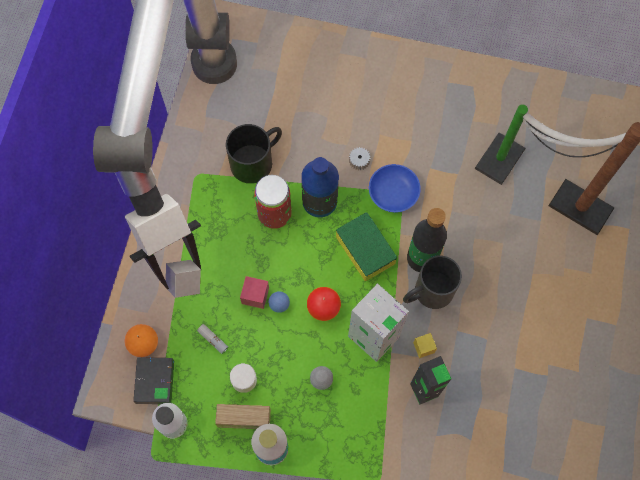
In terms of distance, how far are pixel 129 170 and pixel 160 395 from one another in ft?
1.52

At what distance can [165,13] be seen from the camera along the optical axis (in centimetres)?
140.4

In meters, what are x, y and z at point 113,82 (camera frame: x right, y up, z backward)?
(-0.468, 0.357, -2.118)

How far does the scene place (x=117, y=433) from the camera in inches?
101.60

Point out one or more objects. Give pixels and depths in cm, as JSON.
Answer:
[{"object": "cylinder", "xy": [243, 378], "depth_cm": 169.4}, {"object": "ball", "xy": [321, 377], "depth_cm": 169.2}]

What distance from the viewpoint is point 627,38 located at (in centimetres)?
299.7

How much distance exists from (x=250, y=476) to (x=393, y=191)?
1067 mm

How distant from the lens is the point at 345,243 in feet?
5.84

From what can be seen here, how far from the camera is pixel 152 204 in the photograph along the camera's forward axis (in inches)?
58.75

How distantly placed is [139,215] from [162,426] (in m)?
0.38

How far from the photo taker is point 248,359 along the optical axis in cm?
174.5

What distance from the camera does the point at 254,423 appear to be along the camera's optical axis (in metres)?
1.66

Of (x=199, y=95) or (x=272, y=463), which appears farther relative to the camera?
(x=199, y=95)

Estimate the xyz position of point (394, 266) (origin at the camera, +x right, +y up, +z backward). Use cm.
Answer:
(14.4, -5.1, -180.6)

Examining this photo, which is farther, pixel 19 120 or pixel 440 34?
pixel 440 34

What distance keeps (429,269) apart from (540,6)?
5.188 feet

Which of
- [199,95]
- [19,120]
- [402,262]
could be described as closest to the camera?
[19,120]

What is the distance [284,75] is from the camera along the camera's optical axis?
6.369 feet
